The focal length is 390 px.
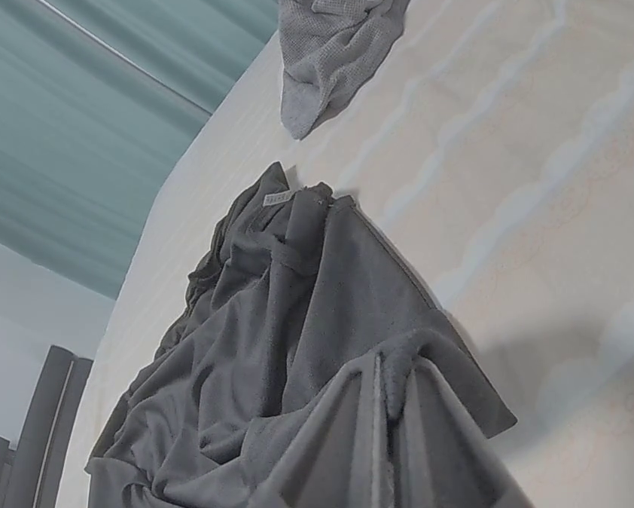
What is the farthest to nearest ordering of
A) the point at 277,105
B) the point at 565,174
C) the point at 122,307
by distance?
the point at 122,307 → the point at 277,105 → the point at 565,174

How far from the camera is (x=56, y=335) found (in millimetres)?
2338

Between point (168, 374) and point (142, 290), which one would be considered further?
point (142, 290)

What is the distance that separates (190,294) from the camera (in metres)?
0.458

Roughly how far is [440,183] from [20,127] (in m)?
2.281

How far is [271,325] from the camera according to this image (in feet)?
0.899

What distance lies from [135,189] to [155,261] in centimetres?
130.0

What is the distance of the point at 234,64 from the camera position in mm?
1551

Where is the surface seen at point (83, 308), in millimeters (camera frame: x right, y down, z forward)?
(-1573, 420, 2531)

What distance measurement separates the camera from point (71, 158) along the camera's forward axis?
1.866 m

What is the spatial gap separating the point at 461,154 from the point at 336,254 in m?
0.099

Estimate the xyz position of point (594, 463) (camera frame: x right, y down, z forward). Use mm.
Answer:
(84, 73, 103)

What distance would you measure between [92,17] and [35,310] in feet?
6.064

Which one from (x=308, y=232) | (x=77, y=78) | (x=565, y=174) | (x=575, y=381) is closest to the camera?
(x=575, y=381)

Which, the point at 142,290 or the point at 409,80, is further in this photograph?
the point at 142,290

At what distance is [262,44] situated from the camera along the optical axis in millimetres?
1489

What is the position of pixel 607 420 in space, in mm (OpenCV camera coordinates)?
(90, 59, 104)

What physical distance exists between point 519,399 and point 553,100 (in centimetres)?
14.3

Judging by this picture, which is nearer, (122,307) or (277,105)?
(277,105)

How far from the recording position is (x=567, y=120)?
0.154 metres

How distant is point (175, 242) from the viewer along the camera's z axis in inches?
31.30

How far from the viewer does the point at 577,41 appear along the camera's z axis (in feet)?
0.524

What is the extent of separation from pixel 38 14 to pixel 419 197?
1.959 meters
